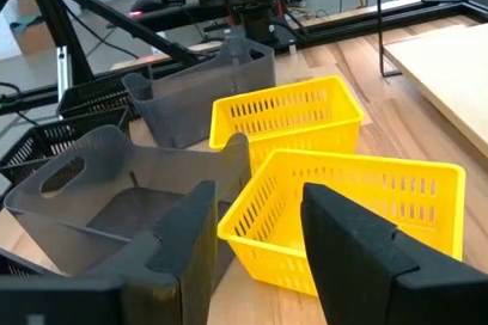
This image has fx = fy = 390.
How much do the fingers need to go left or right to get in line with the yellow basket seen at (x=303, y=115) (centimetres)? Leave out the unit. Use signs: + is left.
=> -8.3
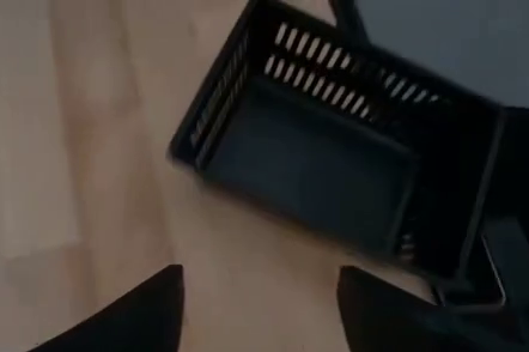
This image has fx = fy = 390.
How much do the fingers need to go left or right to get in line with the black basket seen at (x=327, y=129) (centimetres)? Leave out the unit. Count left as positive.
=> -5.6
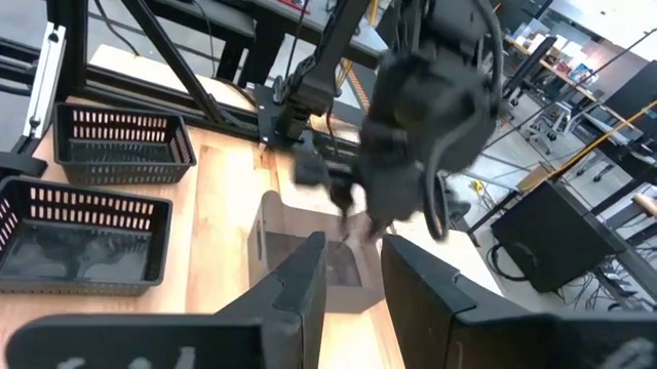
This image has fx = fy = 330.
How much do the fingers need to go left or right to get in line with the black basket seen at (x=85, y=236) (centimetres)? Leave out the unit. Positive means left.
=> +28.4
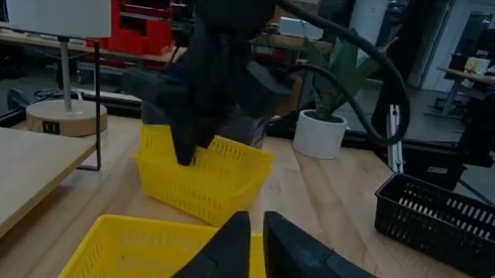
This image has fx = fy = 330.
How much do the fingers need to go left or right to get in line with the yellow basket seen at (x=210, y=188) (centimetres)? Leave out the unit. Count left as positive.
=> +3.6
